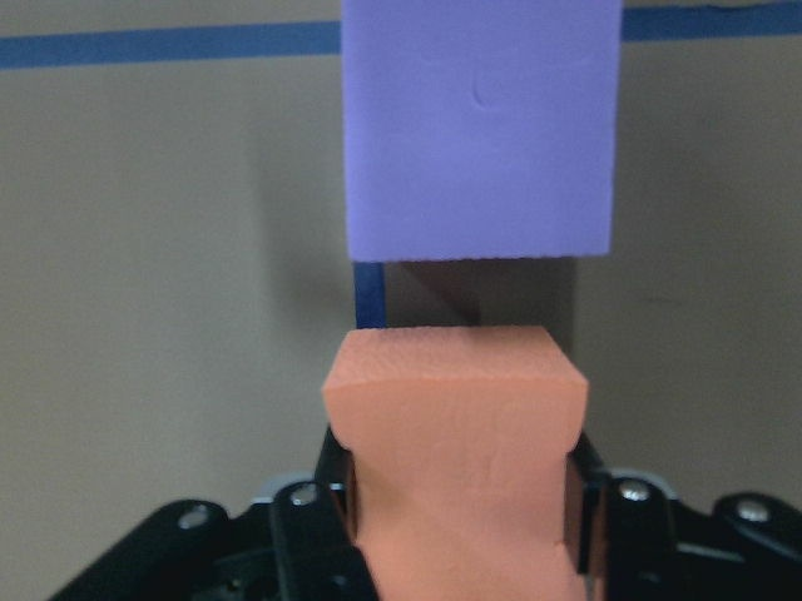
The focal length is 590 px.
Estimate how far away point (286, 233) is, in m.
0.20
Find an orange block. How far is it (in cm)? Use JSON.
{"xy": [458, 420], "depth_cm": 13.0}
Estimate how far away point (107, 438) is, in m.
0.21
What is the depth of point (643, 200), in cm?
18.9
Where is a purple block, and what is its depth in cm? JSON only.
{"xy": [480, 100], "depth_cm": 12.5}
